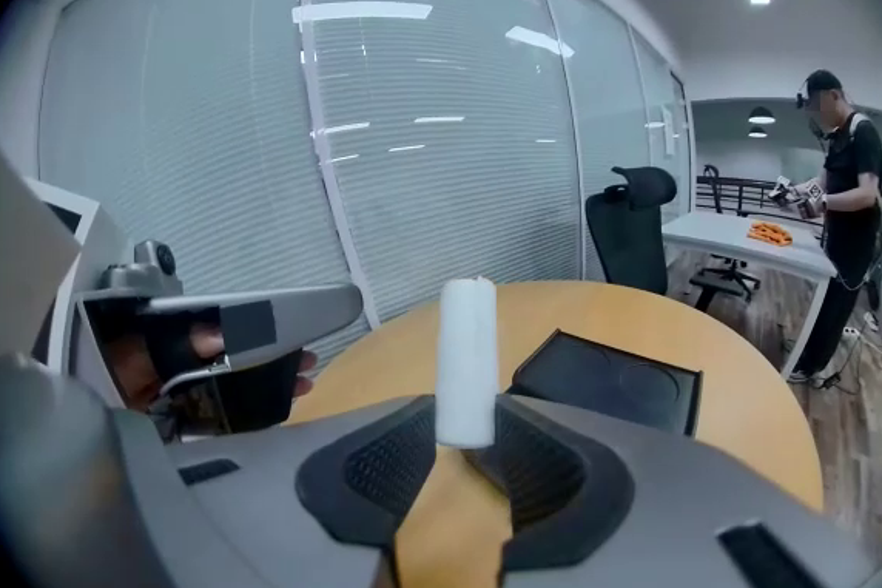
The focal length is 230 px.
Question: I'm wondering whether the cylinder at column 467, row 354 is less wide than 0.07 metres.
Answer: yes

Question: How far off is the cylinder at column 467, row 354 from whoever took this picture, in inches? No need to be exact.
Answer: 5 inches

